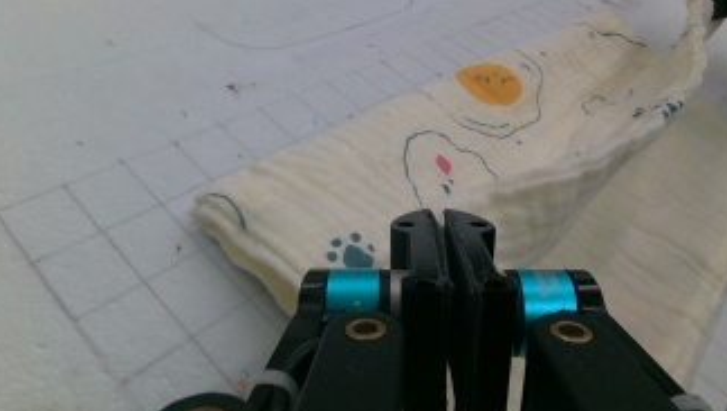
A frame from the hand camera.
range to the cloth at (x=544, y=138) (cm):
23.7
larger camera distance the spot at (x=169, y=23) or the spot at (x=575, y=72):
spot at (x=575, y=72)
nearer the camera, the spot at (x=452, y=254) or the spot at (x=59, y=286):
spot at (x=452, y=254)
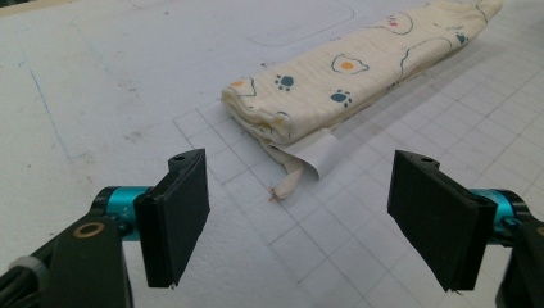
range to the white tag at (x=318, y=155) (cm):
17.5
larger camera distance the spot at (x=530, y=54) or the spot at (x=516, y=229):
spot at (x=530, y=54)
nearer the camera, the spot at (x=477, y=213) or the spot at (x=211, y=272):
spot at (x=477, y=213)
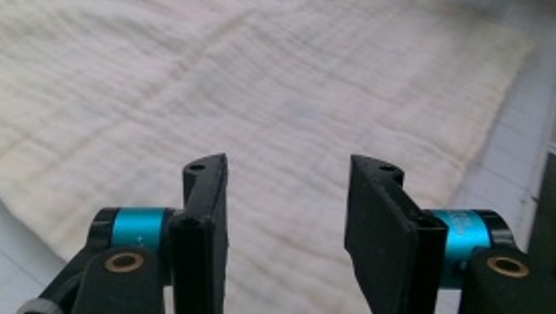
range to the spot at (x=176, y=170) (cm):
17.8
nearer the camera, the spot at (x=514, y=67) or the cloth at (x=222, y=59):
cloth at (x=222, y=59)
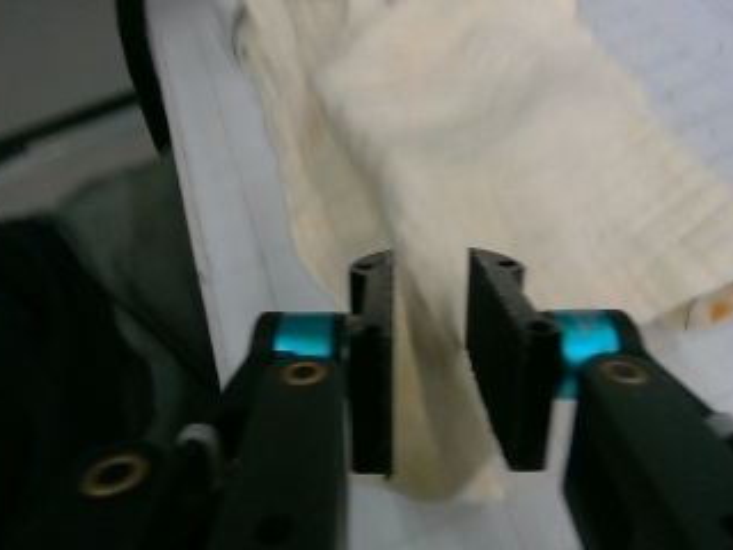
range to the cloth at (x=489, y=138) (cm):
20.6
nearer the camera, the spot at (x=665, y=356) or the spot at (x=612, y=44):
spot at (x=665, y=356)
